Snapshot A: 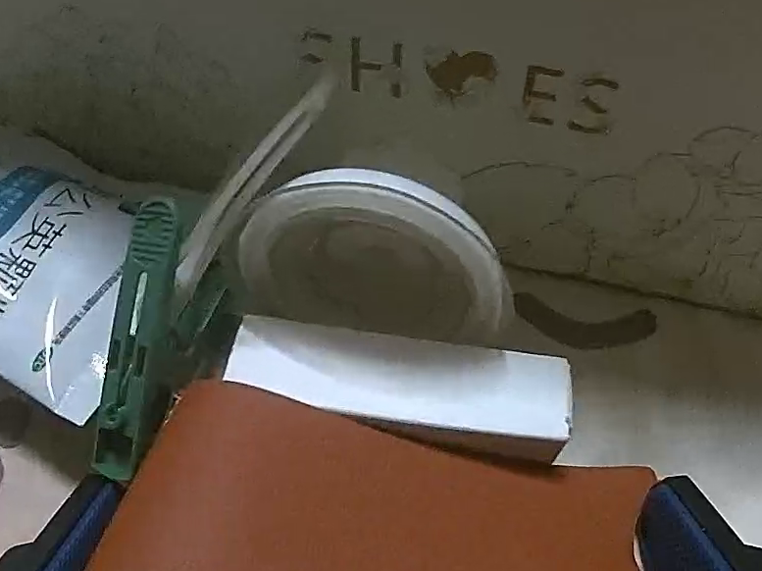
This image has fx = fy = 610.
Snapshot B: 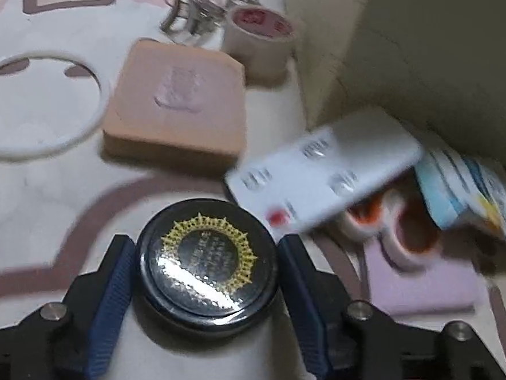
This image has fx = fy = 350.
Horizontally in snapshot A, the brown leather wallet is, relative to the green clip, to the right.
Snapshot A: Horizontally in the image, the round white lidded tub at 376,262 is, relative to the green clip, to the right.
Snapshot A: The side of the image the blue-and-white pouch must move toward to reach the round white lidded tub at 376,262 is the right.
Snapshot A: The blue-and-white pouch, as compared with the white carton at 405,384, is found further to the left in the image.
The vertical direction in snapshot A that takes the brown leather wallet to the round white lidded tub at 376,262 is up.
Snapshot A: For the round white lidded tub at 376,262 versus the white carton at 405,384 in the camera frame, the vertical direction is up.
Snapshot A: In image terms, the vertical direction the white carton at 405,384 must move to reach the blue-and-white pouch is up.
